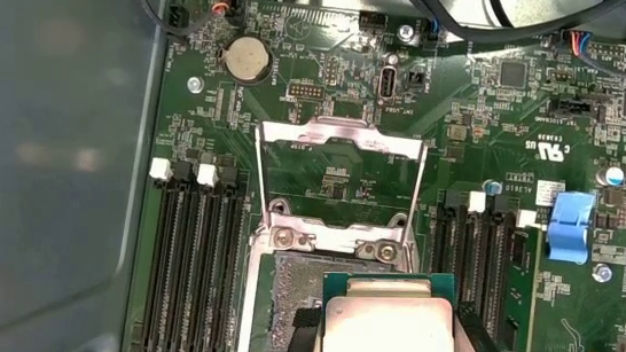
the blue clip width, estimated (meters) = 0.017
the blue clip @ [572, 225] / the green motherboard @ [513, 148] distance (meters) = 0.043
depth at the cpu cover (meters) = 0.206
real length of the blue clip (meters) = 0.031
